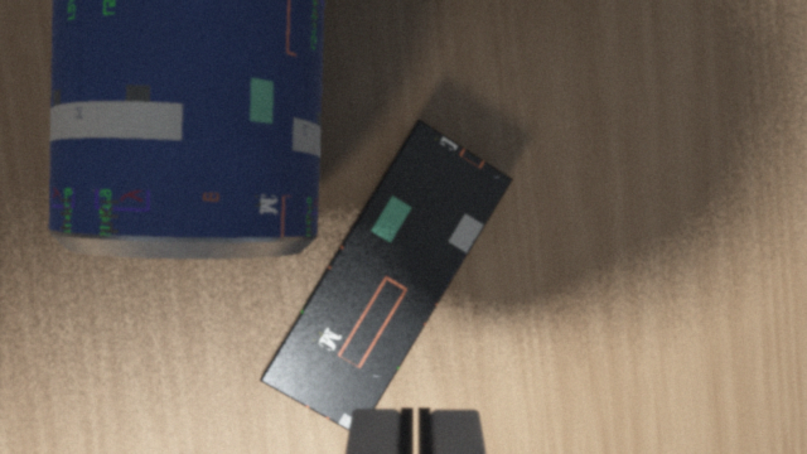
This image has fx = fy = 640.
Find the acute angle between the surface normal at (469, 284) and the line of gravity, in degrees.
0°
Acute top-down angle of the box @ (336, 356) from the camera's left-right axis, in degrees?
59°
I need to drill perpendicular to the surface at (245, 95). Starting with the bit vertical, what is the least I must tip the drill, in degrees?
30°
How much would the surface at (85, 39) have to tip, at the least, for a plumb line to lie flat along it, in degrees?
59°
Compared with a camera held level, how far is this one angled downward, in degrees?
83°
